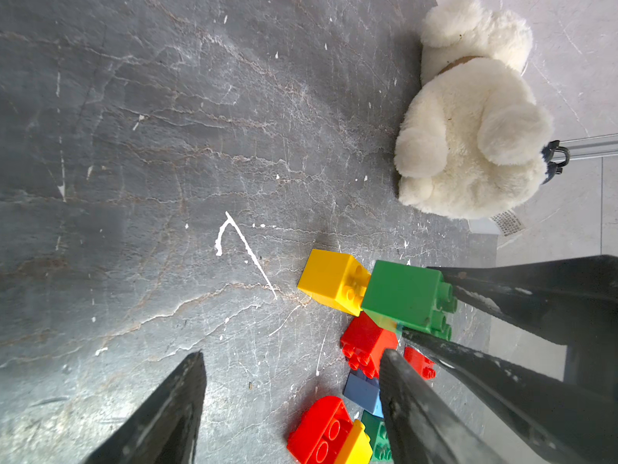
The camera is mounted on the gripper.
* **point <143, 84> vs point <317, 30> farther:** point <317, 30>
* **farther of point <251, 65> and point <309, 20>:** point <309, 20>
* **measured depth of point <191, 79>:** 0.138 metres
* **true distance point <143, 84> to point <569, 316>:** 0.246 metres
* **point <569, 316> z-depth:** 0.147 metres
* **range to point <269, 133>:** 0.177 metres
